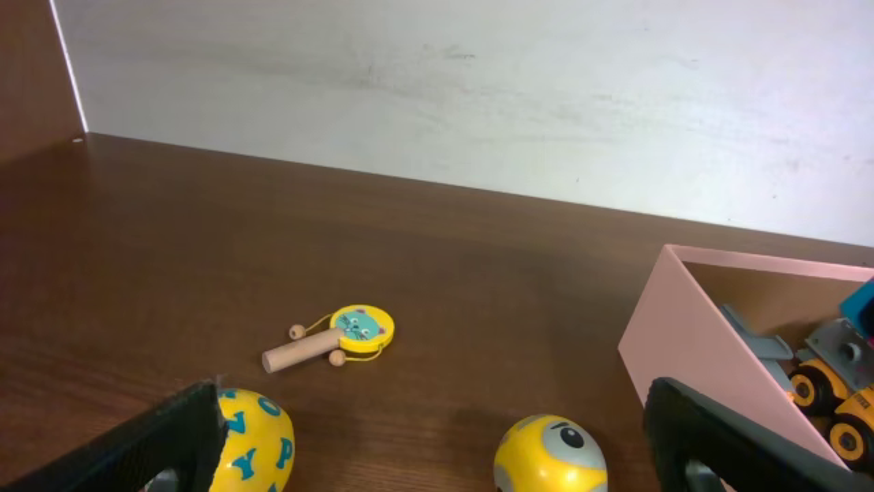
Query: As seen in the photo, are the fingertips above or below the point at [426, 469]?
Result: In the photo, the fingertips are above the point at [426, 469].
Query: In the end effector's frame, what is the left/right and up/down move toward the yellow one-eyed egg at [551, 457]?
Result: Move 55 millimetres right and 114 millimetres down to align with the yellow one-eyed egg at [551, 457].
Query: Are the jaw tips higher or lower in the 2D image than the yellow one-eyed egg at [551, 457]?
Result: In the 2D image, the jaw tips appear higher than the yellow one-eyed egg at [551, 457].
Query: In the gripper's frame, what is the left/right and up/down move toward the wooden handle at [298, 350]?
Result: To line the gripper up with the wooden handle at [298, 350] in its own frame, it should move 97 millimetres left and 127 millimetres down.
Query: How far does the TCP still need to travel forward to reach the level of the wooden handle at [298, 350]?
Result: Looks like 173 millimetres.
